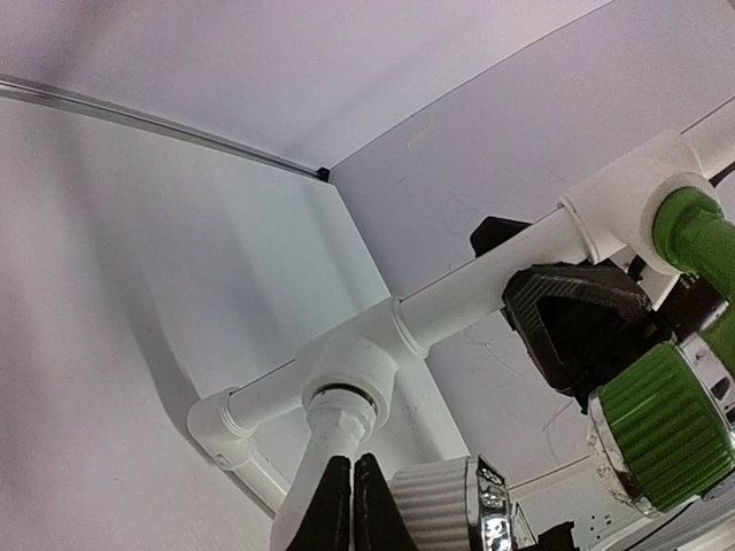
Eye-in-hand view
(1) Measure the straight-line distance from the spot at pixel (528,293) to the spot at pixel (217,317).
(A) 43.2 cm (B) 26.0 cm (C) 15.7 cm (D) 9.4 cm
Solution: (B)
(2) Which is at less depth: the spot at pixel (217,317) or the spot at pixel (528,293)?
(A) the spot at pixel (217,317) (B) the spot at pixel (528,293)
Solution: (B)
(3) Please tell me the depth of the spot at pixel (418,534) as seen from the camera.
(A) 7.9 cm (B) 16.5 cm
Solution: (A)
